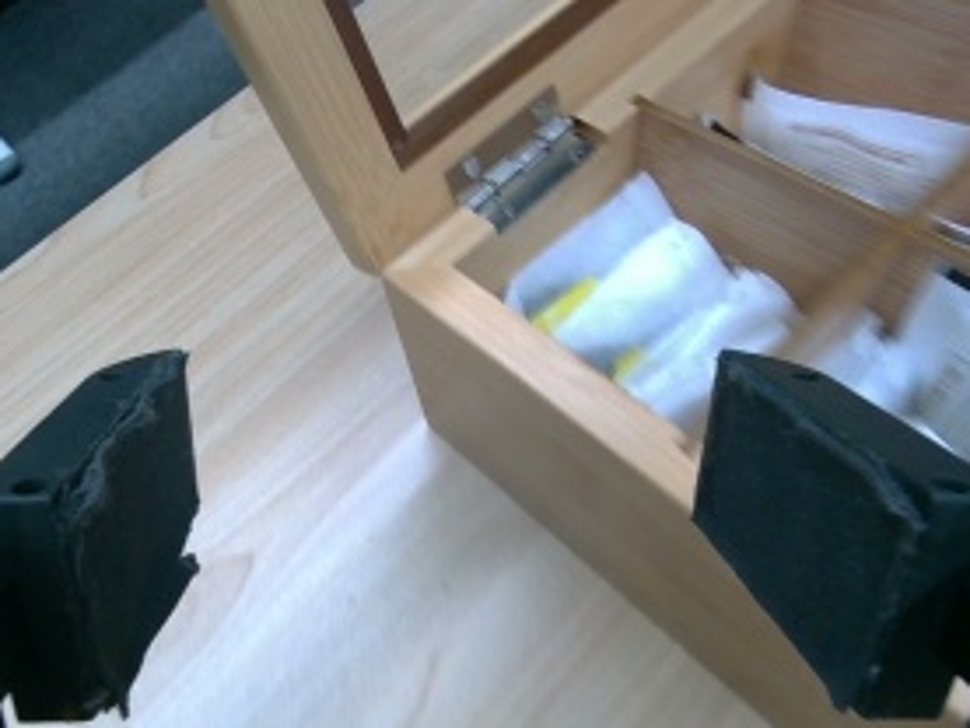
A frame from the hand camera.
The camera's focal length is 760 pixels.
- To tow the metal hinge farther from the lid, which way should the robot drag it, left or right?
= right
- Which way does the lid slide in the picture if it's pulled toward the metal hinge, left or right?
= right
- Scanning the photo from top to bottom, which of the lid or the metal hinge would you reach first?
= the lid
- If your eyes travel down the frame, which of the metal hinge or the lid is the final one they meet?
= the metal hinge
